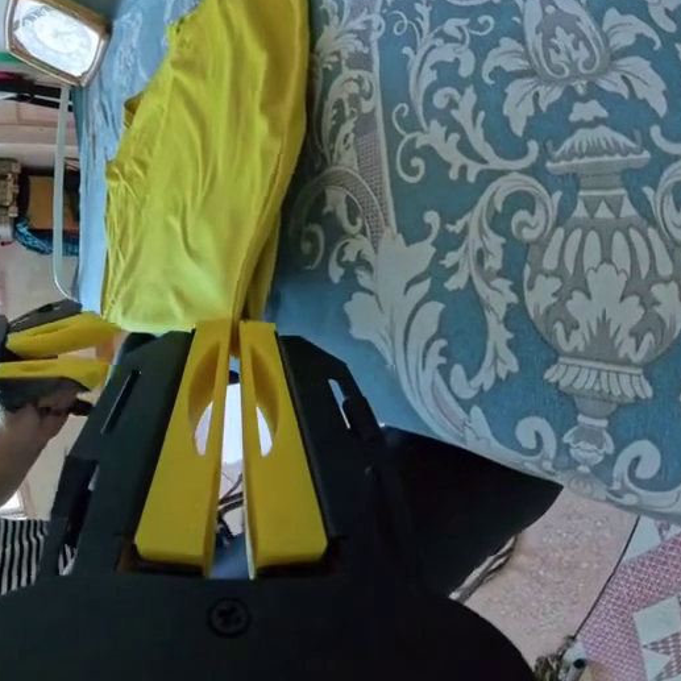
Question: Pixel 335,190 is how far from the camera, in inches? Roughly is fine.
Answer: It's 14 inches away.

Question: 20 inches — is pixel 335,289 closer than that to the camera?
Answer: yes

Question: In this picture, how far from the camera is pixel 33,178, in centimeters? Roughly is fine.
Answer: The camera is 264 centimeters from pixel 33,178.

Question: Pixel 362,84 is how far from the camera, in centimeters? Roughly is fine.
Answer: Roughly 32 centimeters.

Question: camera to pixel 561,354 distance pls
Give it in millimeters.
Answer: 223 millimeters, roughly.

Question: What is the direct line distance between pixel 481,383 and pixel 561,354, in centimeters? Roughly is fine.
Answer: My estimate is 6 centimeters.

